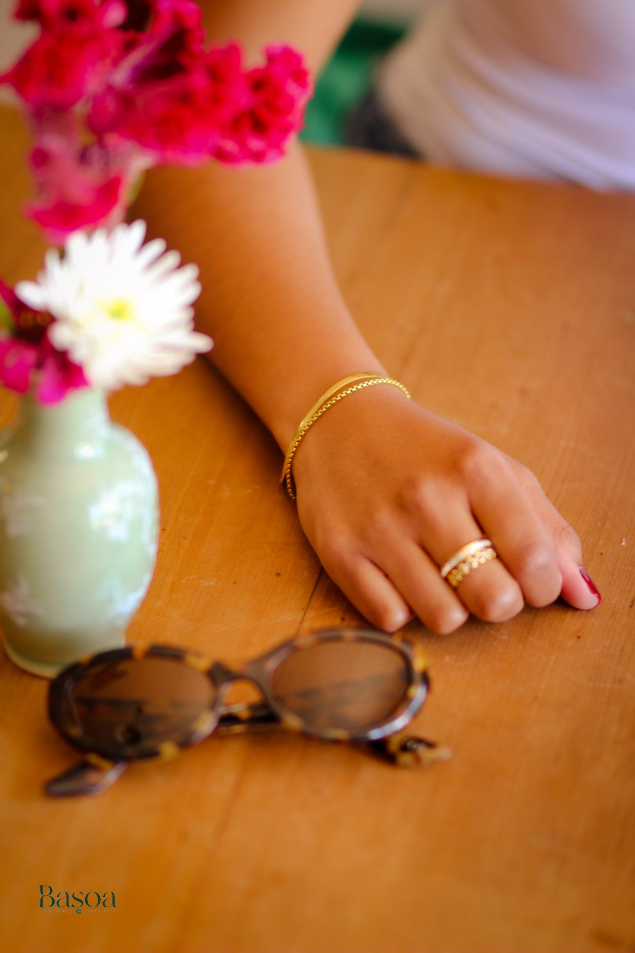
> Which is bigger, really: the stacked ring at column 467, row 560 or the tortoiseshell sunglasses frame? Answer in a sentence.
The larger object between the stacked ring at column 467, row 560 and the tortoiseshell sunglasses frame turns out to be the tortoiseshell sunglasses frame.
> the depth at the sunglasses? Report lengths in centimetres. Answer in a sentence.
The camera depth at the sunglasses is 43.6 cm.
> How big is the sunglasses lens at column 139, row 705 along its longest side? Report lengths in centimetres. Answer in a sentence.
The longest visible dimension of the sunglasses lens at column 139, row 705 is 4.8 cm.
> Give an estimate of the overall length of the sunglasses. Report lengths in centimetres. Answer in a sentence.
From one end to the other, the sunglasses are roughly 12.8 cm.
